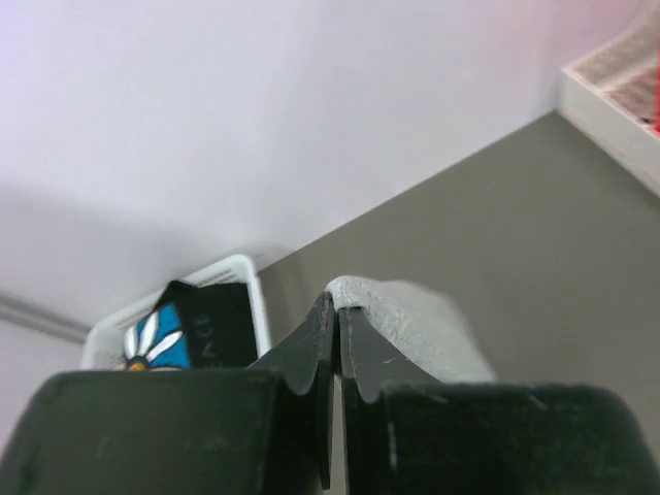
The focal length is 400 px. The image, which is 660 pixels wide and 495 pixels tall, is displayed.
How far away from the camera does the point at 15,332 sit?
2.042ft

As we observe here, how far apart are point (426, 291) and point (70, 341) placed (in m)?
0.620

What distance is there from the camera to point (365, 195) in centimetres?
69.8

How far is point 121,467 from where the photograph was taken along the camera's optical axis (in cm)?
3.0

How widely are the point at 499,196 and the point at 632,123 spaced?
0.194 m

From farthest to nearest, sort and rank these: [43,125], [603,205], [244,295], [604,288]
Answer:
[244,295], [603,205], [604,288], [43,125]

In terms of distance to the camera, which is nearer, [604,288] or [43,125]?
[43,125]

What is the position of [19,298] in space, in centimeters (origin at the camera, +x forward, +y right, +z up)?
(62.9, -49.9, -8.0)

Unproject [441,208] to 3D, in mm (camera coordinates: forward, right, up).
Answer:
(676, 179, 66)

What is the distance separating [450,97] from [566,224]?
25.2cm

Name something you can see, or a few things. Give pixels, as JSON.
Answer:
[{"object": "grey cloth", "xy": [428, 330]}]

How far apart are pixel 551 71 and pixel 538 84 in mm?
23

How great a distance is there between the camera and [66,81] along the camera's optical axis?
1.388 ft

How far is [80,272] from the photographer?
629 mm

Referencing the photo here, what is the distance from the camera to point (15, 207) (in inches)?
20.21

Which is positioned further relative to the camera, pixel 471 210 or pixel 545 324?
pixel 471 210

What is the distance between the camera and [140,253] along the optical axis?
63.8 centimetres

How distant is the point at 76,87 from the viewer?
0.429m
